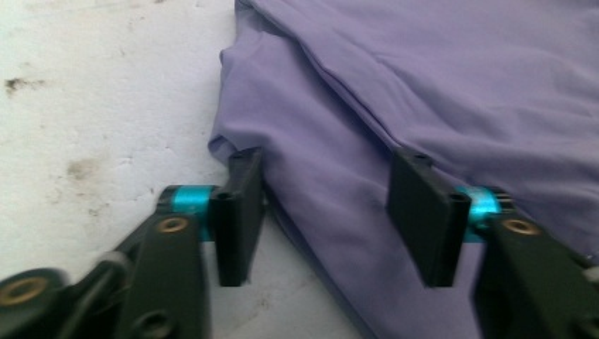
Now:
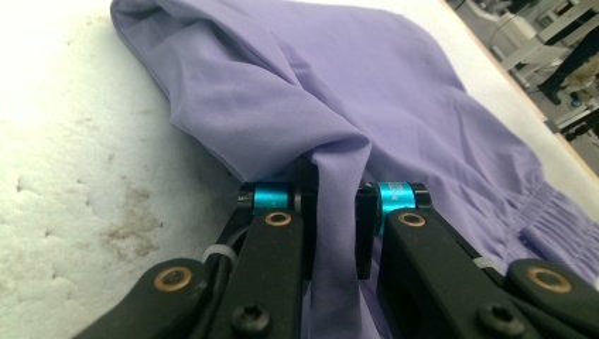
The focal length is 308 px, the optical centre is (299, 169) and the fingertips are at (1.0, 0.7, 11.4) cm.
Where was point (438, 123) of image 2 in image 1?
[580, 52]
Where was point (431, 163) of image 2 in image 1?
[573, 95]
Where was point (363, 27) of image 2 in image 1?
out of view
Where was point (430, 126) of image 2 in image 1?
[567, 58]
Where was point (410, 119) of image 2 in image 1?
[539, 54]
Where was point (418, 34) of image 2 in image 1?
out of view
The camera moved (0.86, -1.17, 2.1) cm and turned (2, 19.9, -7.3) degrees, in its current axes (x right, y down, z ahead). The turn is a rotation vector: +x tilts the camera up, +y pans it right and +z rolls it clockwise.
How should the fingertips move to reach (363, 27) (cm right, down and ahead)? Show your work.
Same point in image 1: out of view, so can't triangulate
Estimated depth ≈ 19.4 cm
Right of the camera = (x - centre x) × depth / focal length = (363 - 299) × 19.4 / 308 = 4.0 cm
Down from the camera = (y - centre y) × depth / focal length = (27 - 169) × 19.4 / 308 = -8.9 cm
From the fingertips = (right, down, depth) - fingertips = (4.0, -8.9, 19.4) - (1.0, 0.7, 11.4) = (3.0, -9.6, 8.0) cm
Between the fingers? no
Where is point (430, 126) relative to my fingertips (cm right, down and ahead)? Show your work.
Same point in image 1: (567, 58)
Lens distortion: small
With the camera's turn undone = (567, 58) rotated by (-2, -19.9, 7.3) degrees = (425, 112)
Shift in y = 112 - 126 = -14 px
Pixels from centre = 112 - 169 = -57 px
Depth = (focal length × move down - pixels from centre × move ahead) / shift = (308 × (-1.17) - (-57) × 2.1) / (-14) = (-360.36 - (-119.7)) / (-14) = -240.66 / (-14) = 17.2 cm
Right of the camera = (x - centre x) × depth / focal length = (430 - 299) × 17.2 / 308 = 7.3 cm
Down from the camera = (y - centre y) × depth / focal length = (126 - 169) × 17.2 / 308 = -2.4 cm
From the fingertips = (right, down, depth) - fingertips = (7.3, -2.4, 17.2) - (1.0, 0.7, 11.4) = (6.3, -3.1, 5.8) cm
Between the fingers? no
